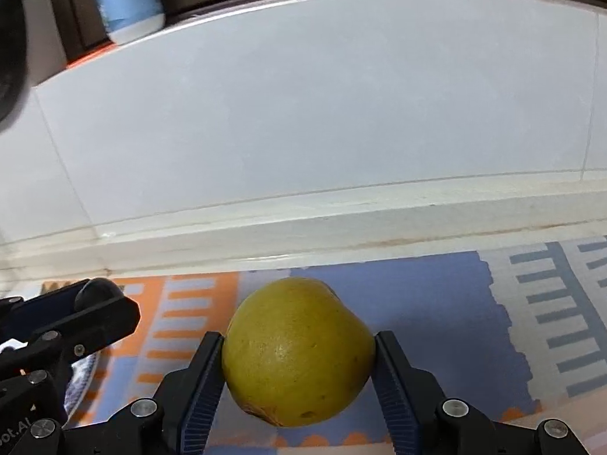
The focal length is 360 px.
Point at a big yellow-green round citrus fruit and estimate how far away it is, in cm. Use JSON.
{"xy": [297, 353], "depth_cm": 9.9}
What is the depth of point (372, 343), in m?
0.114
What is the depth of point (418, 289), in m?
0.309
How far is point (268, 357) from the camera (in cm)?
10.0
